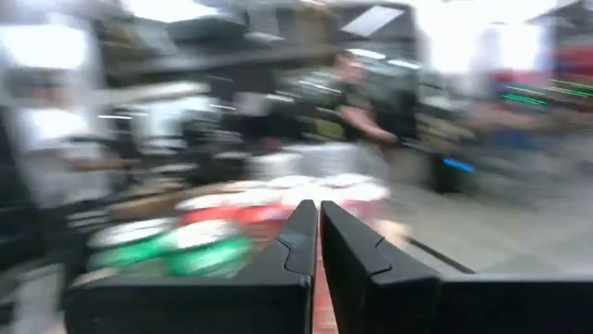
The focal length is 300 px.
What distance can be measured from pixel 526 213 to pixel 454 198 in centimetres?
62.4

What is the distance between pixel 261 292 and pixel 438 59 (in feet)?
11.59

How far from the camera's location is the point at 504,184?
2.85 metres

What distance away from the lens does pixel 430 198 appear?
3042 millimetres

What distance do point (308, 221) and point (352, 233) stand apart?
1.4cm

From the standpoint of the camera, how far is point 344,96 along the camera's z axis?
290.4cm

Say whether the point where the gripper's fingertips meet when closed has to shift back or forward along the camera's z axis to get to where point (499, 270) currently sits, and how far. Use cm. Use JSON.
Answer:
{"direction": "forward", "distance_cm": 174.4}

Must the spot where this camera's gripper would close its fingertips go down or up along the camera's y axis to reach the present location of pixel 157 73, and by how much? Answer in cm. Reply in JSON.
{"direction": "up", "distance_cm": 89.4}

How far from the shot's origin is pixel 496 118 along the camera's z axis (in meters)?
2.85

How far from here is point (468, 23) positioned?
297.3 cm

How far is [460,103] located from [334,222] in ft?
10.84

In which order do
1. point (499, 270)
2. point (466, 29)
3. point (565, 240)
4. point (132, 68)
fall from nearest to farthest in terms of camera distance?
point (499, 270), point (565, 240), point (132, 68), point (466, 29)

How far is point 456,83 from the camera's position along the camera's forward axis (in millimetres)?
3034

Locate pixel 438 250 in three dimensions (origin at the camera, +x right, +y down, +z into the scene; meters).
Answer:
(1.028, 0.619, 2.149)

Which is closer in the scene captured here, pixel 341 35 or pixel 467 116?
pixel 467 116

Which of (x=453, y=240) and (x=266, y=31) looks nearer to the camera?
(x=453, y=240)

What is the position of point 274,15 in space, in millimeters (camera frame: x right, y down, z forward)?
(-210, -1536, 3104)

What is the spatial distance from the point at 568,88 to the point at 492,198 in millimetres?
1212

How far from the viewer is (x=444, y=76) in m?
3.04

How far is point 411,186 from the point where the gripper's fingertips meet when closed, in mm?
3168

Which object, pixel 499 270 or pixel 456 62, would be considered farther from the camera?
pixel 456 62

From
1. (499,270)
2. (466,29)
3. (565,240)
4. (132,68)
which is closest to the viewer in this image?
(499,270)

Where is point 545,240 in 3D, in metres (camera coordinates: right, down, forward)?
(1.762, 0.538, 2.101)

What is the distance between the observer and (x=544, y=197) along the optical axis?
2.82 metres

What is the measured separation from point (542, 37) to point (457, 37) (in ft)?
2.41

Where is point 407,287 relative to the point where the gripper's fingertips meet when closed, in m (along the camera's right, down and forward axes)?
(0.006, -0.001, -0.065)

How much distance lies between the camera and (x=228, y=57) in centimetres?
304.9
